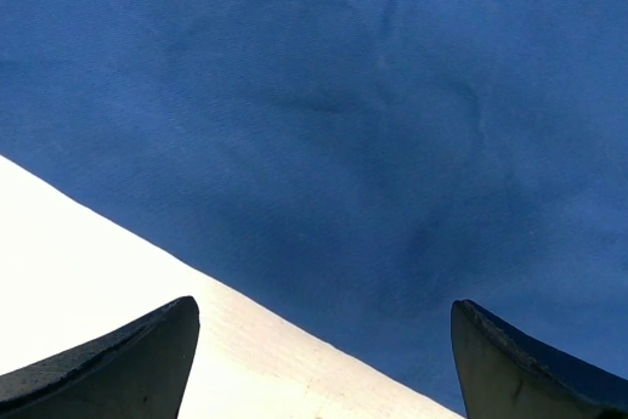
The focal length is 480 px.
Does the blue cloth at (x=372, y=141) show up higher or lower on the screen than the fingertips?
Higher.

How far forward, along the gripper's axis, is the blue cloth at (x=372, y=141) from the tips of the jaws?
73 mm.

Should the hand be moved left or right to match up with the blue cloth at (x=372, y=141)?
Right.

